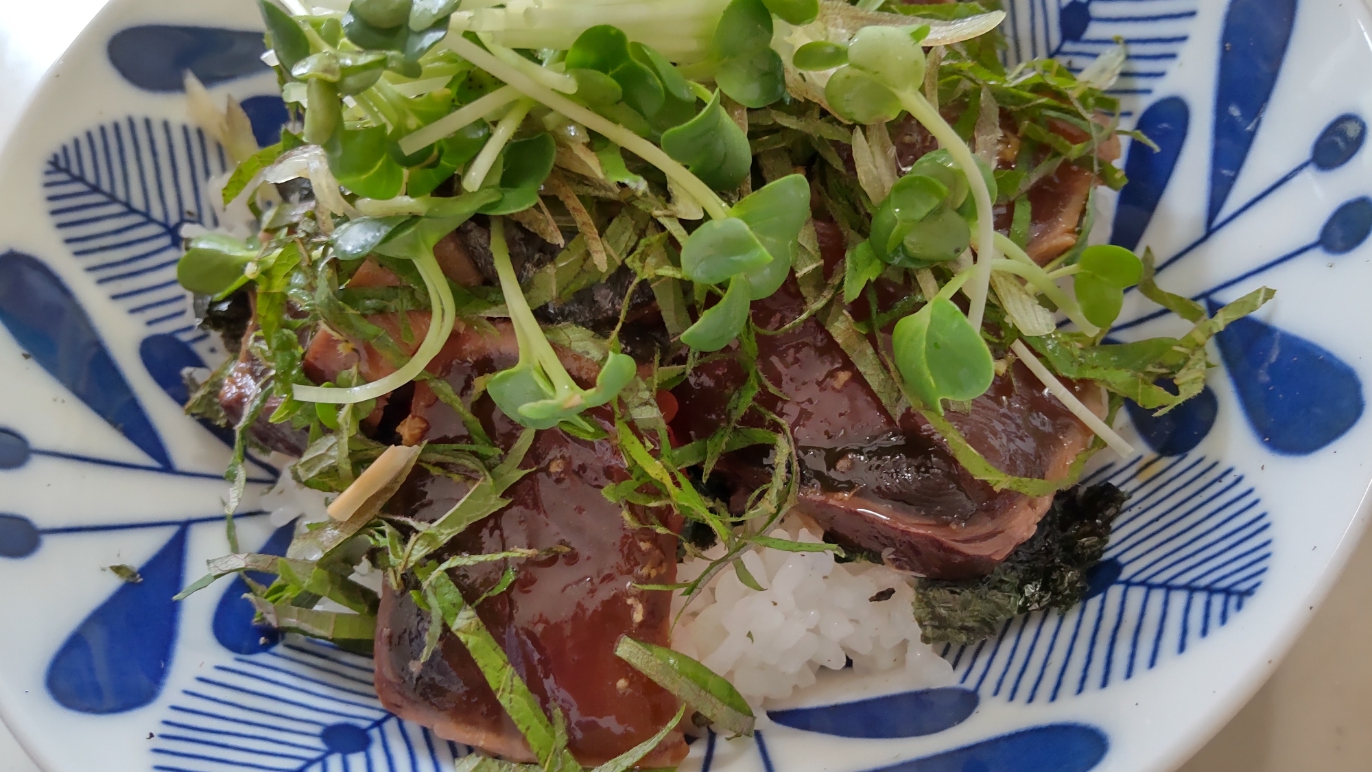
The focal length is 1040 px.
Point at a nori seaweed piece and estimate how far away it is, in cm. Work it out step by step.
Pixel: (1026, 570)
Endpoints: (925, 639), (1128, 496)
Apparent span = √((1128 − 925)² + (639 − 496)²) = 248 px
Physical span ≈ 3.7 cm
Distance = focal length × physical span / apparent span = 1040 × 3.7 / 248 = 15.5 cm
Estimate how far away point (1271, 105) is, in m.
0.15
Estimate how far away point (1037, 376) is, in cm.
14.8
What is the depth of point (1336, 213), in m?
0.14
